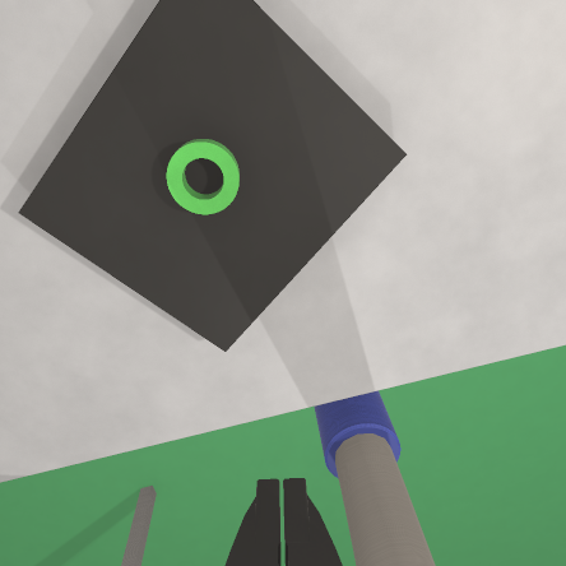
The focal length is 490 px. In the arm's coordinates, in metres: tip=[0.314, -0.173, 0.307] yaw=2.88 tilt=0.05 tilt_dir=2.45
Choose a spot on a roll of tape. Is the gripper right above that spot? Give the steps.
Roll of tape: at (188, 193)
Going straight down, the gripper lands at: (258, 204)
Gap right in the picture: about -0.055 m
Gap up in the picture: about 0.015 m
Picture right, in the arm's axes = (cos(yaw), sin(yaw)) = (cos(2.88), sin(2.88)) = (-0.966, 0.259)
Picture up, in the arm's axes = (-sin(yaw), cos(yaw)) = (-0.259, -0.966)
Move = gap right * picture right + gap up * picture up = -0.055 * (-0.966, 0.259) + 0.015 * (-0.259, -0.966) = (0.049, -0.029) m
Goal = tip + move = (0.314, -0.173) + (0.049, -0.029) = (0.363, -0.202) m
Distance to move = sqrt(0.049^2 + (-0.029)^2) = 0.057 m
Lined up (within 0.02 m)? 0.057 >= 0.02, so no
